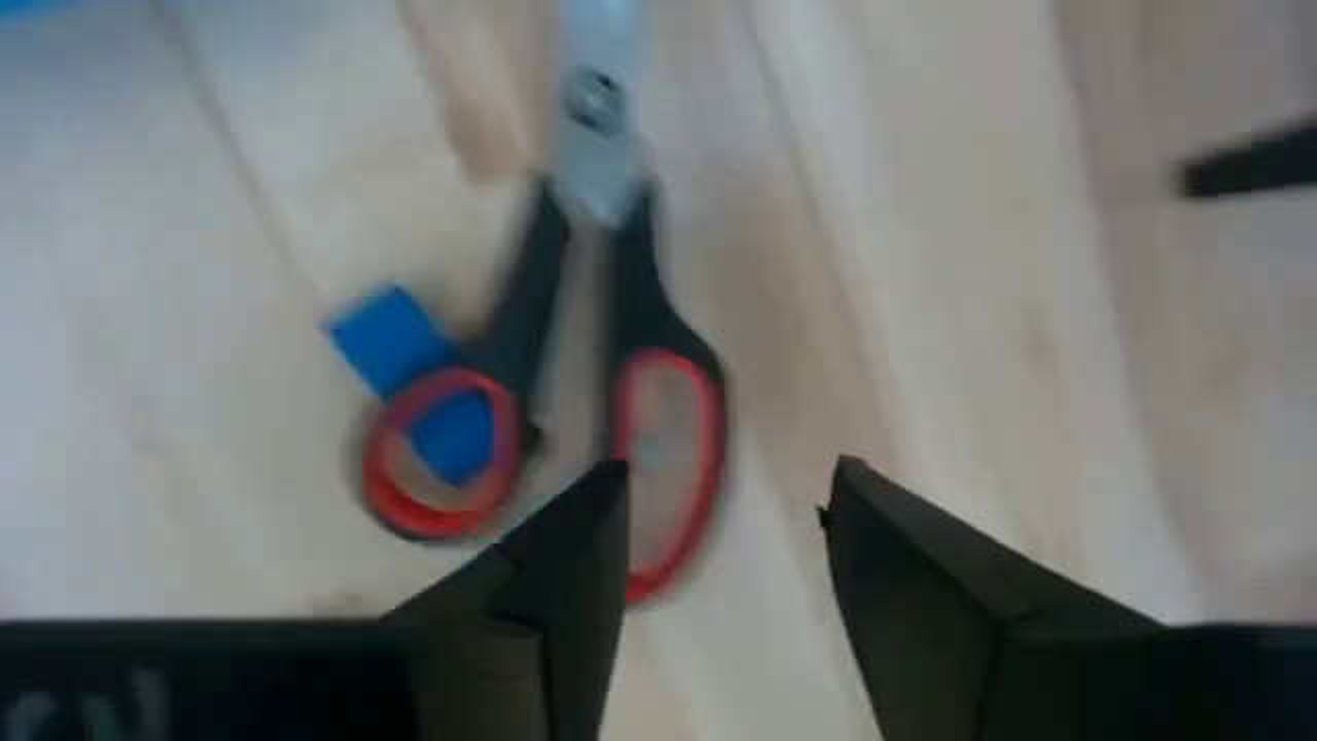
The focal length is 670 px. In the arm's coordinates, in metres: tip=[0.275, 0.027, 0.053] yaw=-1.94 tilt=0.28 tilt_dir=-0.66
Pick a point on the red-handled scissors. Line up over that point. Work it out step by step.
Red-handled scissors: at (659, 422)
Going straight down, the gripper lands at: (690, 427)
Offset right in the image: about -0.008 m
Offset up in the image: about 0.000 m
Image right, in the arm's axes = (cos(yaw), sin(yaw)) = (cos(-1.94), sin(-1.94)) = (-0.361, -0.933)
Image up, in the arm's axes = (-sin(yaw), cos(yaw)) = (0.933, -0.361)
Move = offset right * image right + offset up * image up = -0.008 * (-0.361, -0.933) + 0.000 * (0.933, -0.361) = (0.003, 0.007) m
New position = tip + move = (0.275, 0.027) + (0.003, 0.007) = (0.278, 0.034) m
Length of the move = sqrt(0.003^2 + 0.007^2) = 0.008 m
Already lined up (within 0.02 m)? 0.008 < 0.02, so yes
